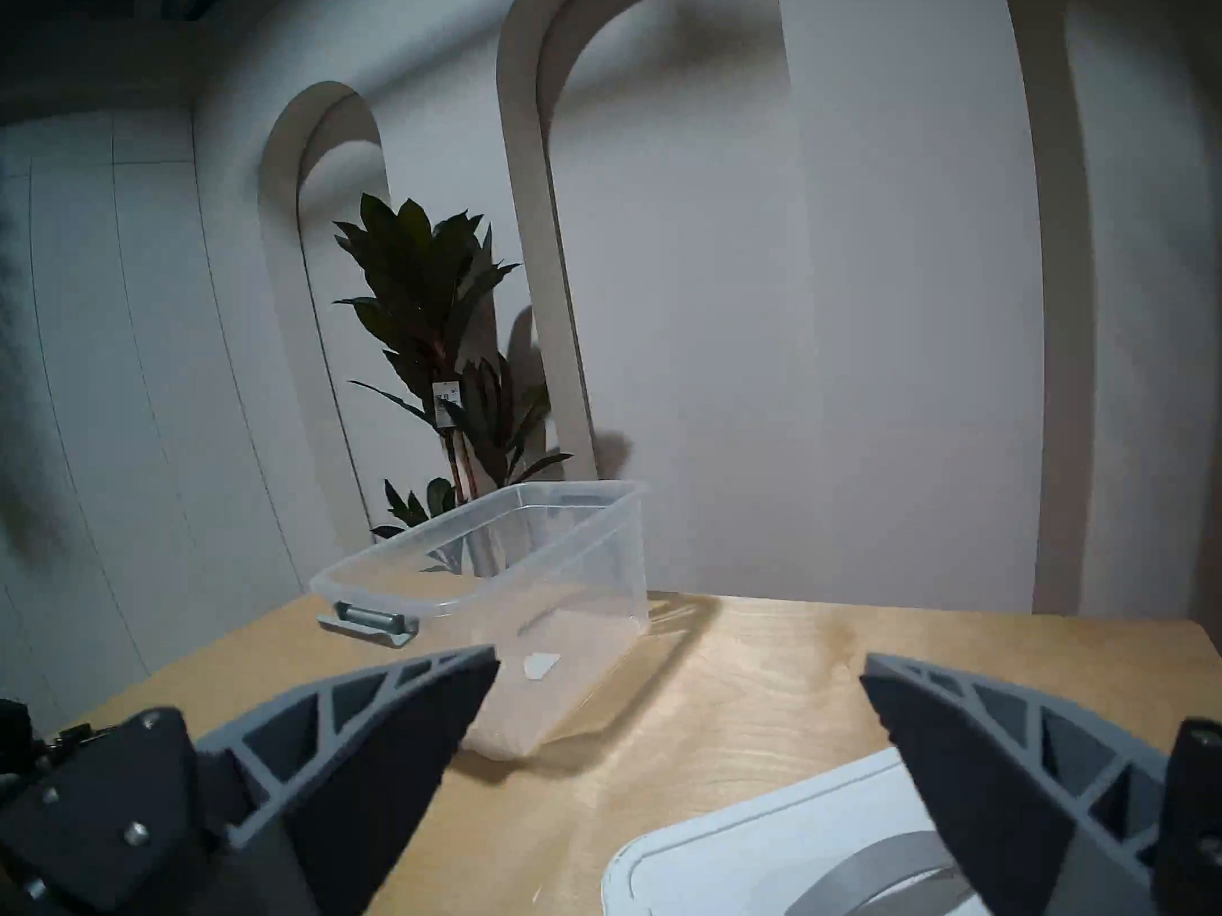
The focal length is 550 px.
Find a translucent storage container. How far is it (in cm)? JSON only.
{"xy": [532, 570], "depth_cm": 41.6}
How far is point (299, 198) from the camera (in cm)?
206.2
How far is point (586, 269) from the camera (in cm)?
168.2
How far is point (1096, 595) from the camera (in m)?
1.383
